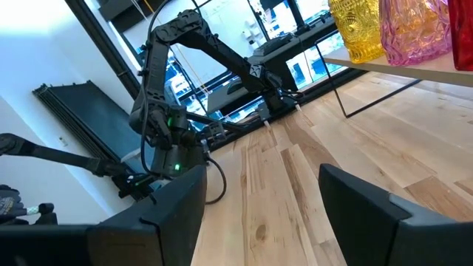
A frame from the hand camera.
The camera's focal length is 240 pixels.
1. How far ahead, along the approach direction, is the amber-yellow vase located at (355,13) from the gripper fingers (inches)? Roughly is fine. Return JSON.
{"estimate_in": 10}
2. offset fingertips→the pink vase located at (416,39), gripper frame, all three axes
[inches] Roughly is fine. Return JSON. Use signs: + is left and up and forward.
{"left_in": -6, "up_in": 2, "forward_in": 6}
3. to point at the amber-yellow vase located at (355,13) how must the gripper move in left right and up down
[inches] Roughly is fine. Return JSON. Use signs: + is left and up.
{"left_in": -5, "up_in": 4}
